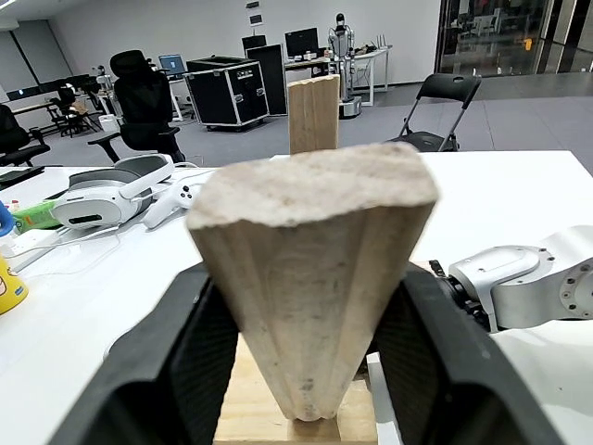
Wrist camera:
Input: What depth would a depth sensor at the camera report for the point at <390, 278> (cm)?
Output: 6.3
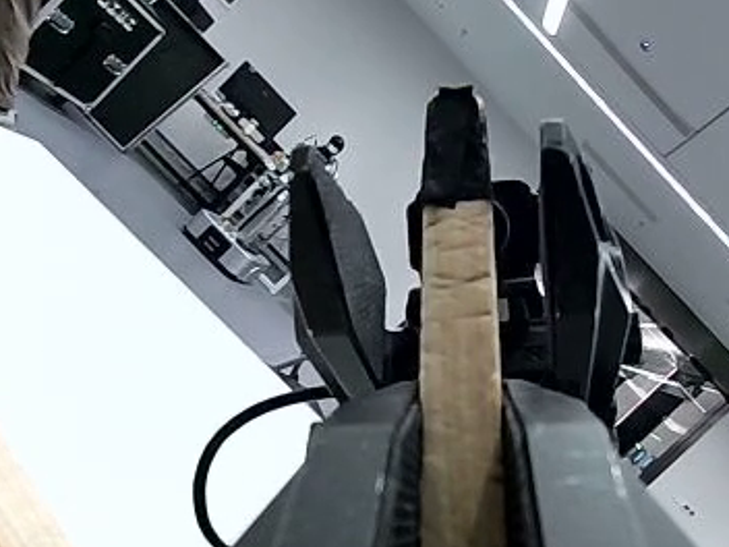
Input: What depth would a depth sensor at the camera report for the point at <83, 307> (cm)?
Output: 51.1
